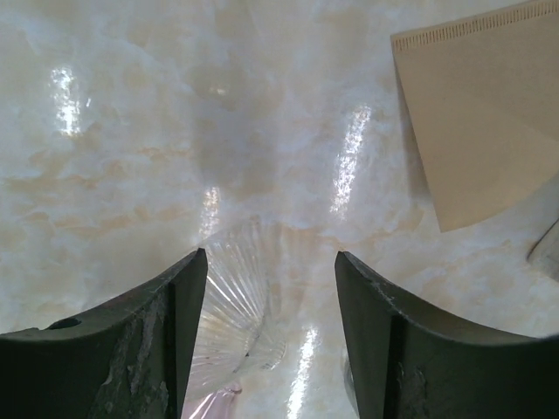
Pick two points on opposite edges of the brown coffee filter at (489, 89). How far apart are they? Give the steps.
Real size ≈ 10.6 cm
Edge pixels: (472, 17), (517, 201)
Size in the image = √((517 - 472)² + (201 - 17)²) = 189 px
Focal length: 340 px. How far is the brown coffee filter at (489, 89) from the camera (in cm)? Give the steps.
Depth = focal length × real size / size in the image = 340 × 10.6 / 189 = 19.1 cm
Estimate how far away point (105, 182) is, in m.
0.210
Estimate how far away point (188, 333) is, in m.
0.115
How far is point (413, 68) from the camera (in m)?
0.193
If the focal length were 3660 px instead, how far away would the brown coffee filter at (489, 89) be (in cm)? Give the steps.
Depth = focal length × real size / size in the image = 3660 × 10.6 / 189 = 205.3 cm
